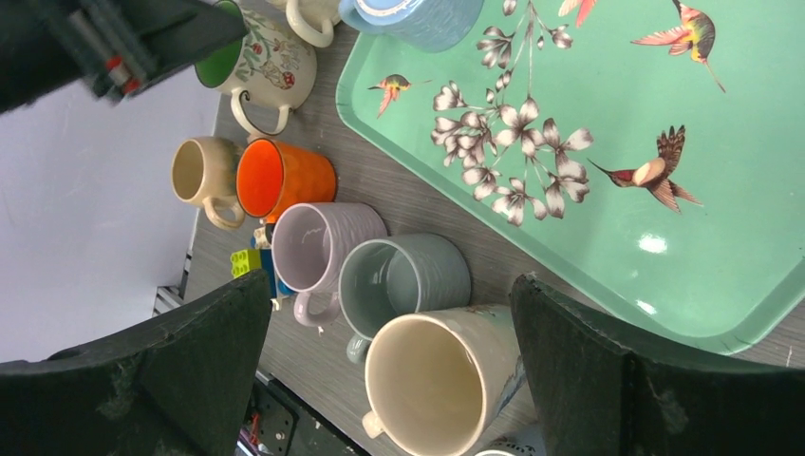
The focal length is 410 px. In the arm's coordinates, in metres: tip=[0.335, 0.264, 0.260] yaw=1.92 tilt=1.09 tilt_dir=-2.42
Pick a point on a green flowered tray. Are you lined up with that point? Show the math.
Green flowered tray: pixel (622, 159)
Where the gripper would land if it went straight down: (558, 276)
Offset right in the picture: about 0.055 m
Offset up in the picture: about 0.092 m
Picture right, in the arm's axes = (cos(yaw), sin(yaw)) = (cos(1.92), sin(1.92)) = (-0.342, 0.940)
Picture up, in the arm's axes = (-sin(yaw), cos(yaw)) = (-0.940, -0.342)
Move = offset right * picture right + offset up * picture up = 0.055 * (-0.342, 0.940) + 0.092 * (-0.940, -0.342) = (-0.105, 0.020) m
Target = tip + move = (0.335, 0.264) + (-0.105, 0.020) = (0.230, 0.284) m
Distance to move = sqrt((-0.105)^2 + 0.020^2) = 0.107 m
Lined up (within 0.02 m)? 0.107 >= 0.02, so no
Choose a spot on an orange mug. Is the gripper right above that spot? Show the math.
Orange mug: pixel (286, 175)
Where the gripper would land if it went straight down: (558, 276)
Offset right in the picture: about -0.249 m
Offset up in the picture: about 0.106 m
Picture right, in the arm's axes = (cos(yaw), sin(yaw)) = (cos(1.92), sin(1.92)) = (-0.342, 0.940)
Picture up, in the arm's axes = (-sin(yaw), cos(yaw)) = (-0.940, -0.342)
Move = offset right * picture right + offset up * picture up = -0.249 * (-0.342, 0.940) + 0.106 * (-0.940, -0.342) = (-0.014, -0.270) m
Target = tip + move = (0.335, 0.264) + (-0.014, -0.270) = (0.321, -0.006) m
Distance to move = sqrt((-0.014)^2 + (-0.270)^2) = 0.270 m
Lined up (within 0.02 m)? 0.270 >= 0.02, so no
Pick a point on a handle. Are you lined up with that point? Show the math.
Handle: pixel (241, 95)
Where the gripper would land if it went straight down: (558, 276)
Offset right in the picture: about -0.318 m
Offset up in the picture: about 0.209 m
Picture right, in the arm's axes = (cos(yaw), sin(yaw)) = (cos(1.92), sin(1.92)) = (-0.342, 0.940)
Picture up, in the arm's axes = (-sin(yaw), cos(yaw)) = (-0.940, -0.342)
Move = offset right * picture right + offset up * picture up = -0.318 * (-0.342, 0.940) + 0.209 * (-0.940, -0.342) = (-0.088, -0.370) m
Target = tip + move = (0.335, 0.264) + (-0.088, -0.370) = (0.247, -0.106) m
Distance to move = sqrt((-0.088)^2 + (-0.370)^2) = 0.380 m
Lined up (within 0.02 m)? 0.380 >= 0.02, so no
